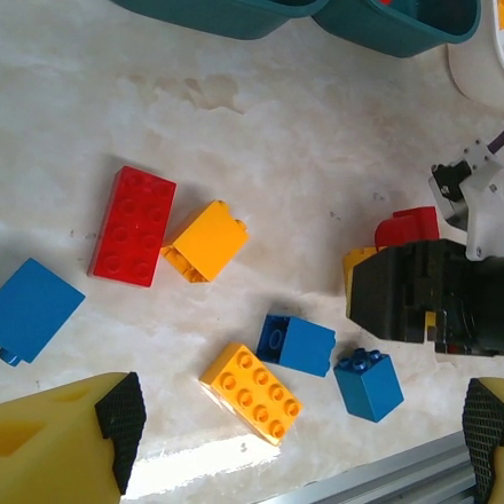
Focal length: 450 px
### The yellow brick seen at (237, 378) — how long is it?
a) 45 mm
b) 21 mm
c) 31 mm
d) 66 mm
d

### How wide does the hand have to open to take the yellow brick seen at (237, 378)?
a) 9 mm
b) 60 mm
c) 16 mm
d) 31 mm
d

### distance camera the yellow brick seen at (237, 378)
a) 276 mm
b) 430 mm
a

